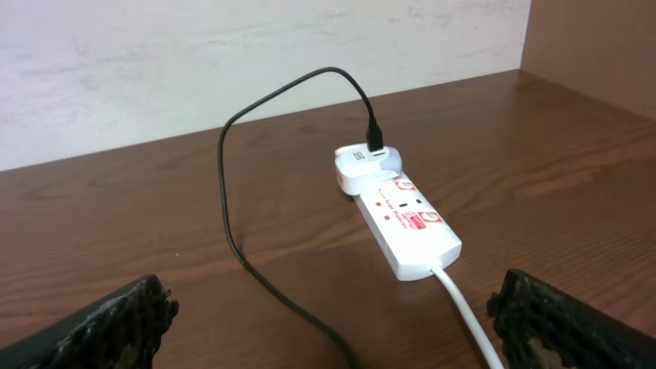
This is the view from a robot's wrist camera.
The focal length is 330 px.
The narrow white power strip at [420, 244] lies ahead of the gripper tips, along the gripper axis, by 6 inches.
The horizontal offset in the image from the tool tip to the narrow white power strip at [420, 244] is 3 inches to the right.
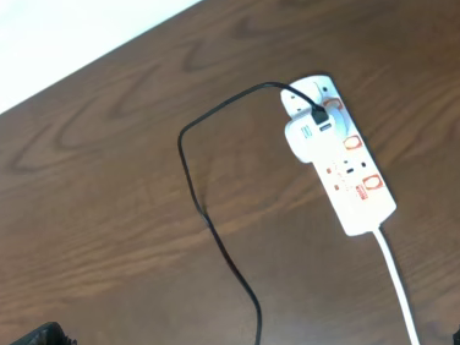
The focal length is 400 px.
The narrow white power strip at [324, 140] lies ahead of the gripper tips, along the gripper axis, by 15 inches.
The horizontal offset in the image from the tool tip to the narrow white power strip at [324, 140] is 3 inches to the right.
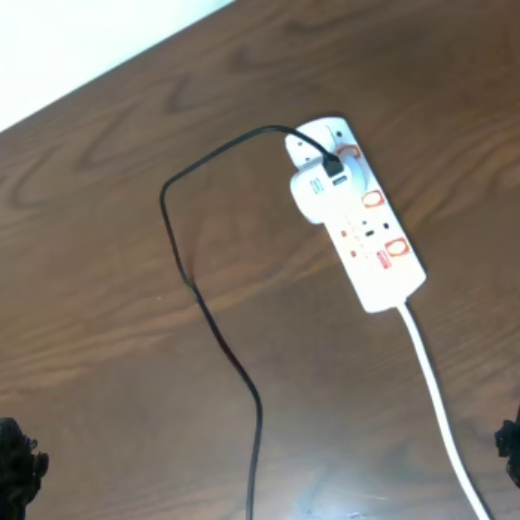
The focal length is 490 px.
The narrow white power strip at [341, 198] lies ahead of the gripper tips, along the gripper axis, by 15 inches.
The horizontal offset in the image from the tool tip to the narrow white power strip at [341, 198] is 3 inches to the right.
